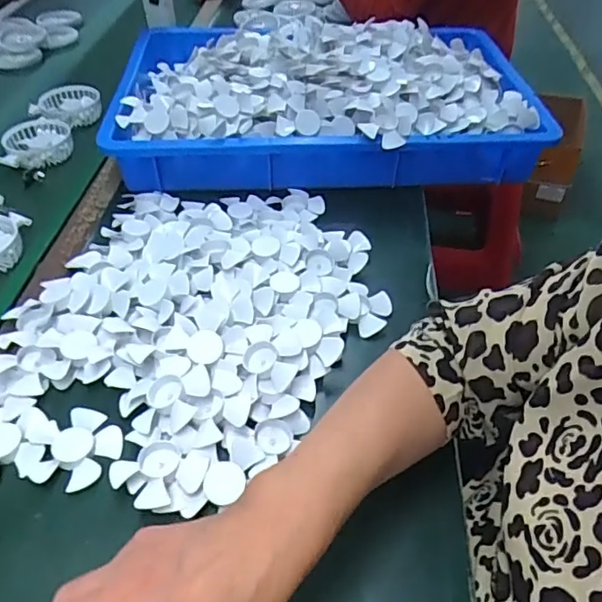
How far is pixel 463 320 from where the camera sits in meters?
0.397

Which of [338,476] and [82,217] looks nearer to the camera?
[338,476]

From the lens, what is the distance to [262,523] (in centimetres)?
29.6

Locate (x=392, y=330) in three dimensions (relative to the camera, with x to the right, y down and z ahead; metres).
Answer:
(0.091, 0.029, 0.545)

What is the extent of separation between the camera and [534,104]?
0.699 m

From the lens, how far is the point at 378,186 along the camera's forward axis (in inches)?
28.12

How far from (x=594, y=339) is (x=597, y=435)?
0.048 m

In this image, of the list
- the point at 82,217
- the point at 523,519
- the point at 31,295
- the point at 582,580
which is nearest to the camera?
the point at 582,580

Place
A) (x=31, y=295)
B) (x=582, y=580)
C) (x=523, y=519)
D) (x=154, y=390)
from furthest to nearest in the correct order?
(x=31, y=295) → (x=154, y=390) → (x=523, y=519) → (x=582, y=580)

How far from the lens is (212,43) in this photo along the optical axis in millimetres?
845

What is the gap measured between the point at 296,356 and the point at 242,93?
0.402 m

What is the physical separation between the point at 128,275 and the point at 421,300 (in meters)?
0.305

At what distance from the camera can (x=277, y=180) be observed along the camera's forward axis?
696mm

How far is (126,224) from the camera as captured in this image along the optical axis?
2.044 feet

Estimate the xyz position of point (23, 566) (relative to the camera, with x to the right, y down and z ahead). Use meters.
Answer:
(-0.198, 0.189, 0.389)

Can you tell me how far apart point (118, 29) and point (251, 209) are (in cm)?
35.9

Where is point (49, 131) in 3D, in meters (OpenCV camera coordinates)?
(-0.360, -0.242, 0.782)

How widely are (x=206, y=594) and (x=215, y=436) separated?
17.5 cm

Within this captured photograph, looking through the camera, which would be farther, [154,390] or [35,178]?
[35,178]

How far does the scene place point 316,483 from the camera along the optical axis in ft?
1.036

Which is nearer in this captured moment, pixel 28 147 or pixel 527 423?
pixel 527 423

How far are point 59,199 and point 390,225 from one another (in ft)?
1.410

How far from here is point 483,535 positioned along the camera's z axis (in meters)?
0.420
